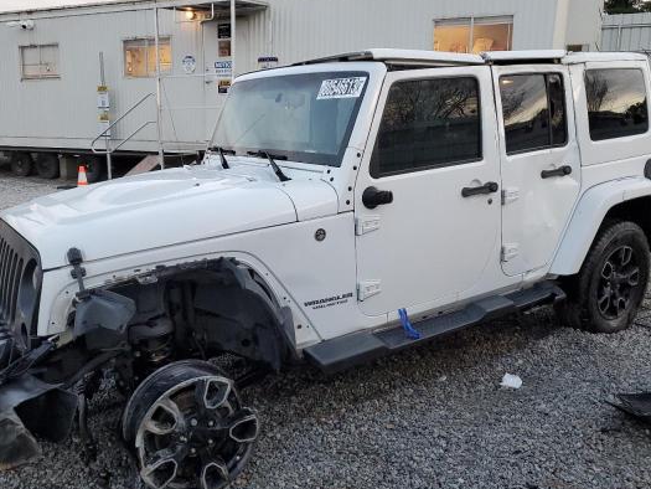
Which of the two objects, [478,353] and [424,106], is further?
[478,353]

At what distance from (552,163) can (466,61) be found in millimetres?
985

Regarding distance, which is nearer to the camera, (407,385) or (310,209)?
(310,209)

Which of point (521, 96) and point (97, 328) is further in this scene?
point (521, 96)

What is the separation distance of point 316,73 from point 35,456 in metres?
2.55

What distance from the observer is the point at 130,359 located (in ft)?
10.4

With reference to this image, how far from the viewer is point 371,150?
3.58 metres

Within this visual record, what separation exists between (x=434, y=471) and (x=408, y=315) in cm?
92

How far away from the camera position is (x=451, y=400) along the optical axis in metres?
4.08

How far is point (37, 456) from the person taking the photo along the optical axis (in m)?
2.66

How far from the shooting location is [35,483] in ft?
10.5

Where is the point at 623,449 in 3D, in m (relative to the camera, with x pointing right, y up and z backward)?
(1.56, -1.07, -3.49)

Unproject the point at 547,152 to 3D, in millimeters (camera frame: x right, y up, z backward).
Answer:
(1496, 623, -4498)

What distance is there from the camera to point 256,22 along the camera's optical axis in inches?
481

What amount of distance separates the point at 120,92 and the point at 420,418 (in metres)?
11.5

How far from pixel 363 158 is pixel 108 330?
5.23 ft

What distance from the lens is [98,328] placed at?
272cm

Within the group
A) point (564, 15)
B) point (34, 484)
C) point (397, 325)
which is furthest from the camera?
point (564, 15)

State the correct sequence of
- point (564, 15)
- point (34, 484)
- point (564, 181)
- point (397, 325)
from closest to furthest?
point (34, 484), point (397, 325), point (564, 181), point (564, 15)

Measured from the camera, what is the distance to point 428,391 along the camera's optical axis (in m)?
4.20

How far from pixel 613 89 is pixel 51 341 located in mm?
4273

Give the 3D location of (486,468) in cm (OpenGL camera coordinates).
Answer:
(81, -113, -334)

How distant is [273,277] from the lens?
3304 mm
